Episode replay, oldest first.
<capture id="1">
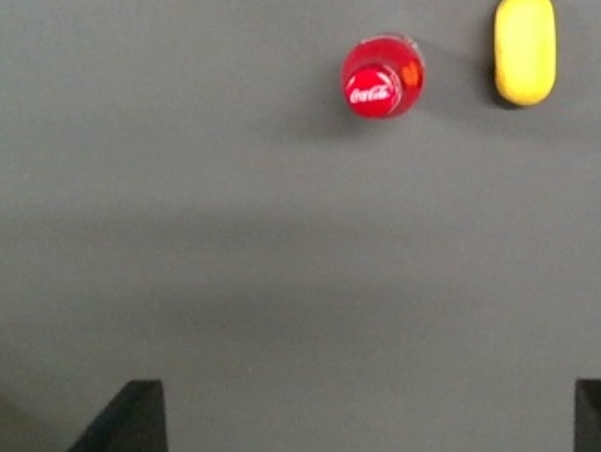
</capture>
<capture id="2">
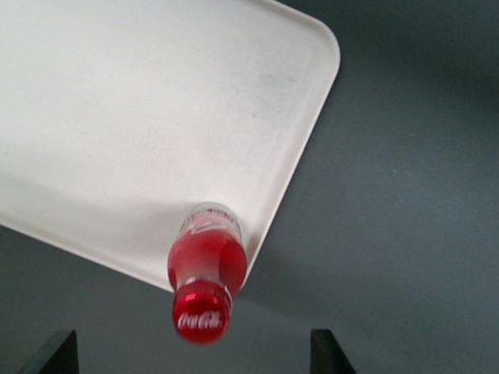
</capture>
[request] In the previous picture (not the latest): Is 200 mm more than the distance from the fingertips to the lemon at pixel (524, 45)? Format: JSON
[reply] {"value": false}
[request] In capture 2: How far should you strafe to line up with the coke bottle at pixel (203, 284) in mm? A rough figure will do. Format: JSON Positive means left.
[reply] {"left_mm": -4}
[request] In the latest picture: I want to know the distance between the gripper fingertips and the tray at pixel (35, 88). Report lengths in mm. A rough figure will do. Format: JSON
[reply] {"value_mm": 282}
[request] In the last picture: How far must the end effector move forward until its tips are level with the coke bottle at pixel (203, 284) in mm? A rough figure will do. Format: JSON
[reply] {"value_mm": 54}
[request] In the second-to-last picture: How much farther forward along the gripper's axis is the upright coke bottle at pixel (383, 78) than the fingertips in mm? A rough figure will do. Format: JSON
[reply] {"value_mm": 217}
